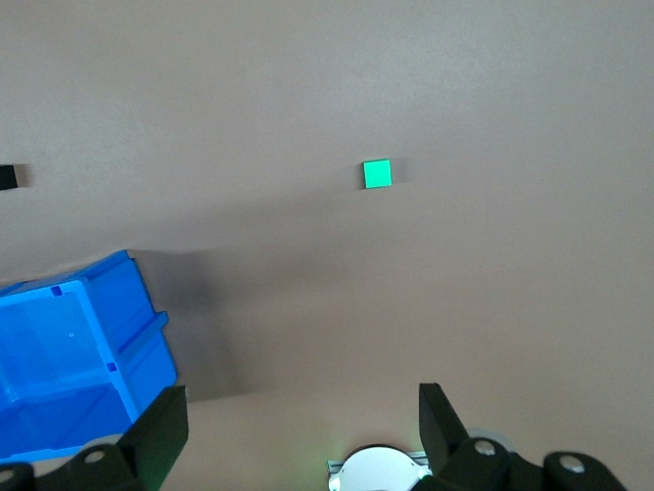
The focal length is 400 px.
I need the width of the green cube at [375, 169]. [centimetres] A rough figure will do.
About 4 cm, judging by the image.
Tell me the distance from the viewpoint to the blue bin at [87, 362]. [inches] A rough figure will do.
The blue bin at [87, 362] sits about 27 in away.
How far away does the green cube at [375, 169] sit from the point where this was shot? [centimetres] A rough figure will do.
54 cm from the camera.
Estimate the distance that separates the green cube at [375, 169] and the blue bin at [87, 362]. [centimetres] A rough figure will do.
My estimate is 59 cm.
